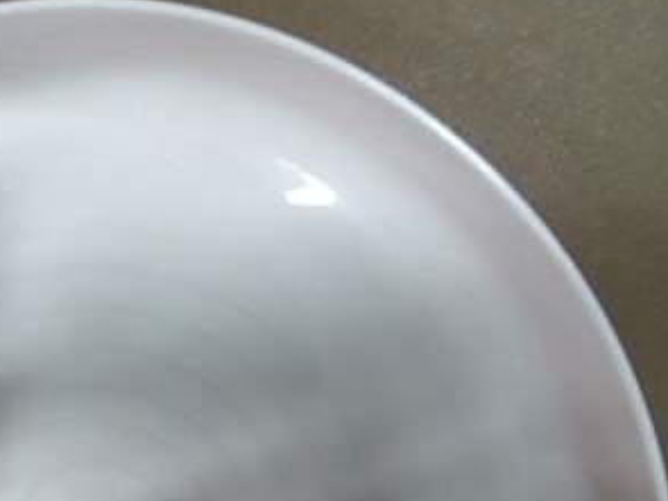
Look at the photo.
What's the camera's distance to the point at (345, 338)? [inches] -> 5.8 in
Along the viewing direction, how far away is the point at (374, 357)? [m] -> 0.148 m
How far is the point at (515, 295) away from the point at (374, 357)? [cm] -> 2.5 cm
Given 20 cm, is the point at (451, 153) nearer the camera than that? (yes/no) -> Yes
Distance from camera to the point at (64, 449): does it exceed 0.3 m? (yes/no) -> No
